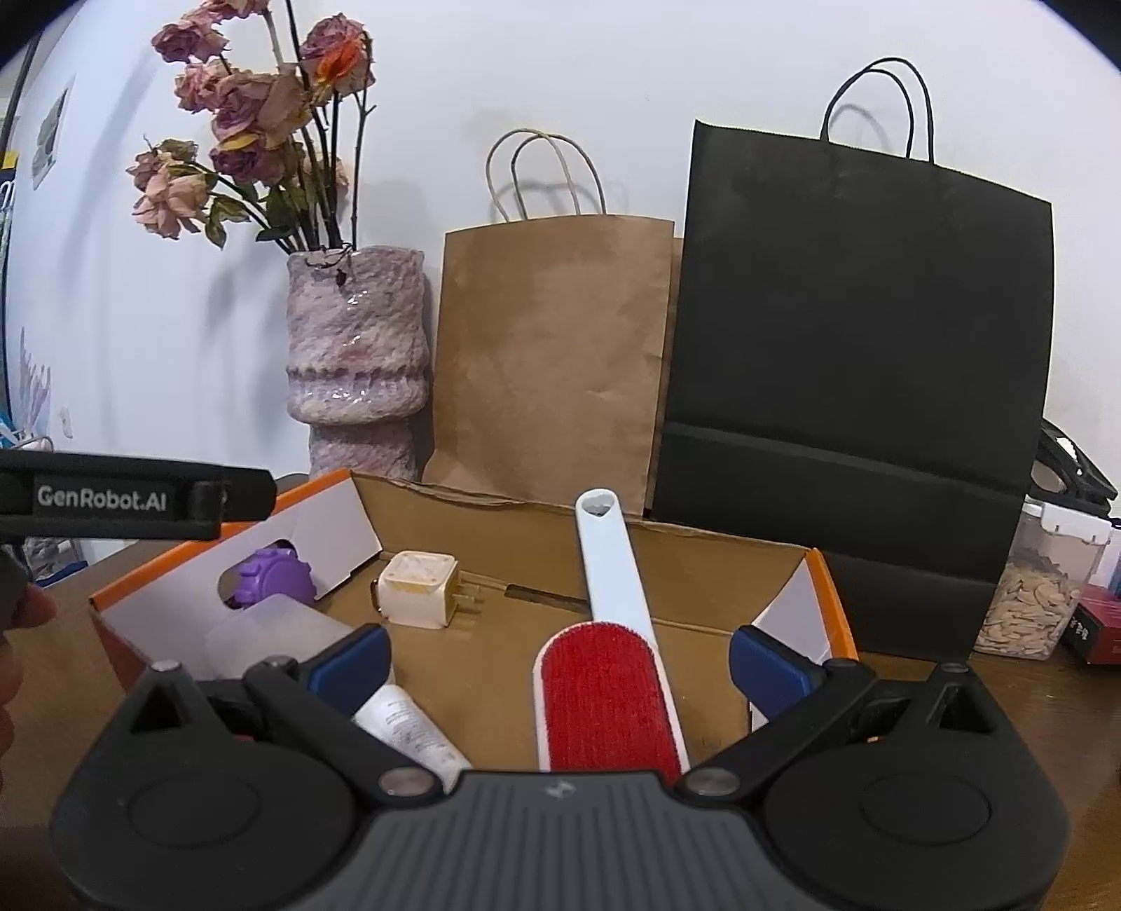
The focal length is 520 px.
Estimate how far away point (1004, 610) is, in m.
0.273
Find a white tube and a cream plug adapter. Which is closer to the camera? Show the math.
White tube: pixel (410, 728), depth ≈ 19.4 cm
Cream plug adapter: pixel (421, 589), depth ≈ 29.9 cm
Depths: 19.4 < 29.9
Answer: white tube
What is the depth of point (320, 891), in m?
0.036
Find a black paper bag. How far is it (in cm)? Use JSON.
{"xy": [855, 358], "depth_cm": 26.6}
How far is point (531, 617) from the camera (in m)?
0.332
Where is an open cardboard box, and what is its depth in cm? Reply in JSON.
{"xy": [829, 596], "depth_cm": 23.5}
